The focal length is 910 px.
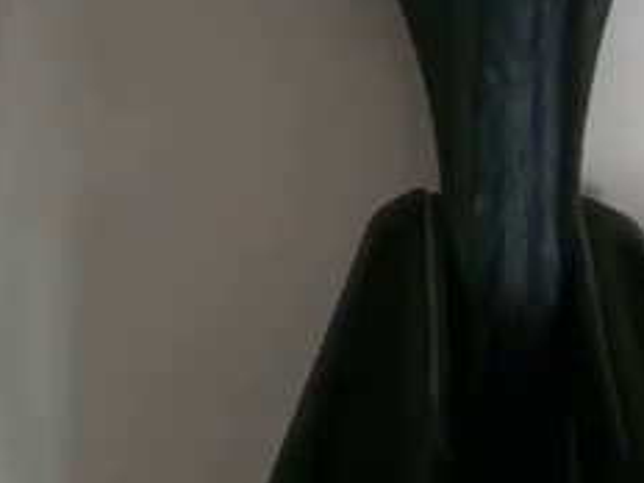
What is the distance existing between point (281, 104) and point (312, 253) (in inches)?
0.99

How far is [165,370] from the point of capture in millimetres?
153

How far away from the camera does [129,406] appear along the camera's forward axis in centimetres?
15.3

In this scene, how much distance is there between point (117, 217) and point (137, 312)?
0.052 ft

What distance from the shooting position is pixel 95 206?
15.5 centimetres

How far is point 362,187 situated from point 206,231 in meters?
0.027

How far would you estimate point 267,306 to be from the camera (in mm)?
150

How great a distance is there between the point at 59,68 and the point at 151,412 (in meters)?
0.059

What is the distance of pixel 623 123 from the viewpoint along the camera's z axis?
14.1 centimetres

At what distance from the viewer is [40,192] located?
0.512 feet

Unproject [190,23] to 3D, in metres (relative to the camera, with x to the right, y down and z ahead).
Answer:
(-0.021, -0.036, 0.154)

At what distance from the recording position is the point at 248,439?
0.150 m

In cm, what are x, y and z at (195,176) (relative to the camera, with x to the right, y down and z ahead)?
(-2.0, -1.1, 15.3)

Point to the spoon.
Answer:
(512, 1)

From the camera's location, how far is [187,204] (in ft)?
0.501
